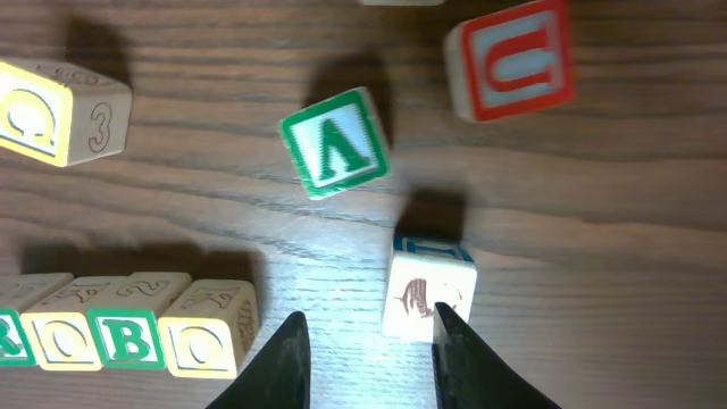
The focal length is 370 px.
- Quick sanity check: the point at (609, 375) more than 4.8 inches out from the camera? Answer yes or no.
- yes
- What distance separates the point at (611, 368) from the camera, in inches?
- Its depth is about 6.8 inches.
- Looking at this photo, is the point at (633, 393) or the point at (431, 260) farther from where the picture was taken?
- The more distant is the point at (633, 393).
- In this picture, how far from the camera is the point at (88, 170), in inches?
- Estimated at 6.4 inches.
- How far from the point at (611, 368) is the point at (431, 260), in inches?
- Estimated: 4.6 inches.
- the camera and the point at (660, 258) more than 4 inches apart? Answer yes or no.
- yes
